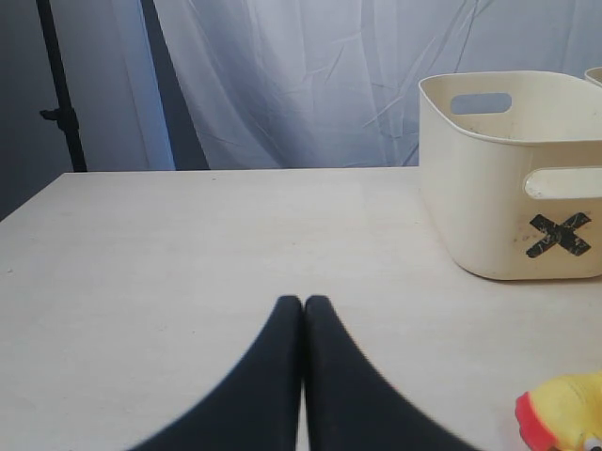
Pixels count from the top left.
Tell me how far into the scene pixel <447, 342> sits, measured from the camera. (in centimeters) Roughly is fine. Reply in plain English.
Along the camera's viewing axis, pixel <447, 342> is 37 centimeters out.
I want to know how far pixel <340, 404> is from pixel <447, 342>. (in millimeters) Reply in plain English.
A straight line from pixel <340, 404> to pixel <447, 342> would be 330 millimeters long.
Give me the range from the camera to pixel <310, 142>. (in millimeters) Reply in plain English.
The camera sees pixel <310, 142> at a depth of 873 millimeters.
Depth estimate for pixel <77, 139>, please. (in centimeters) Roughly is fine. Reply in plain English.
The camera is separated from pixel <77, 139> by 81 centimeters.
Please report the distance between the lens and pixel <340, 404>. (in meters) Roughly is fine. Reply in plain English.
Measured from the camera, pixel <340, 404> is 0.07 meters away.
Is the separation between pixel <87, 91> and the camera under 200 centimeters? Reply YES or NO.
YES
